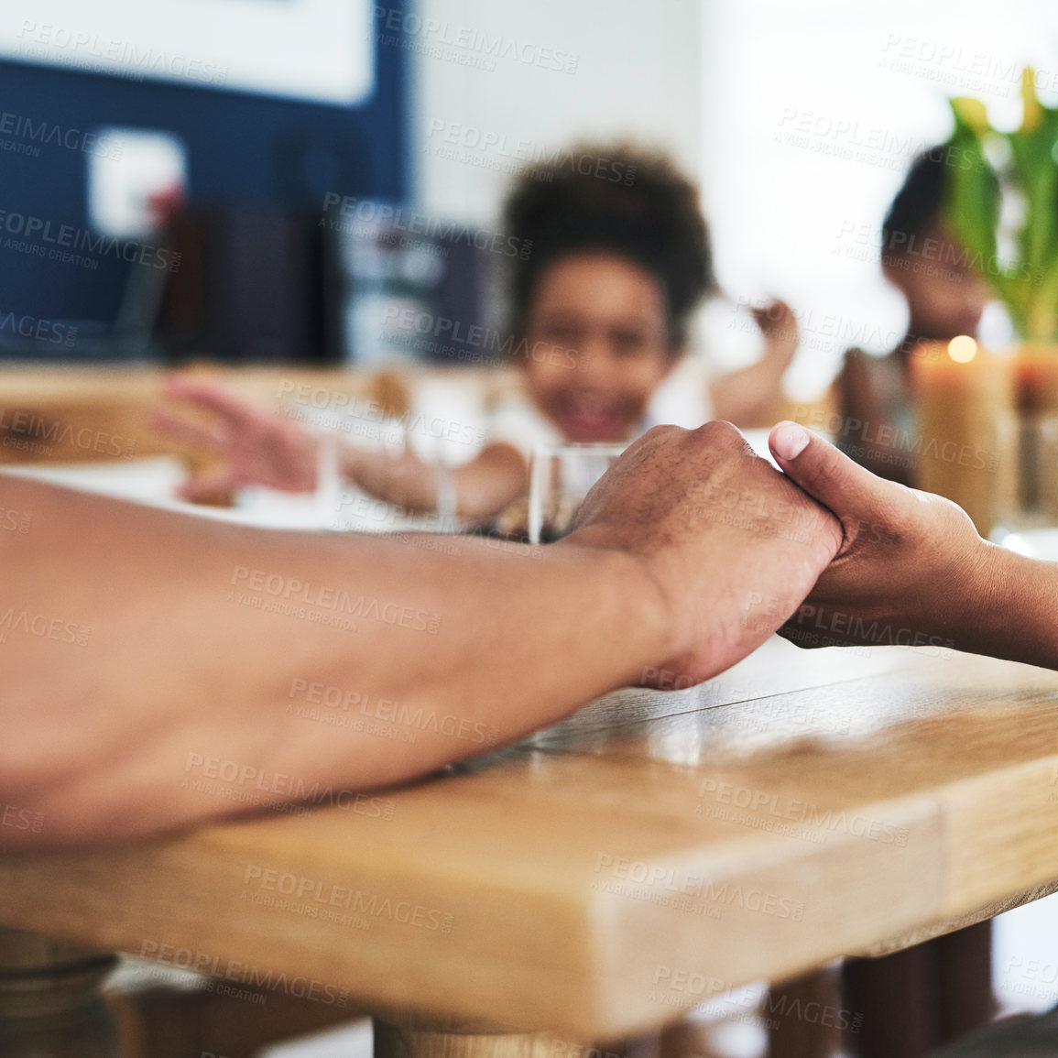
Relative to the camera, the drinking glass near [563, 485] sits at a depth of 1.179 metres.
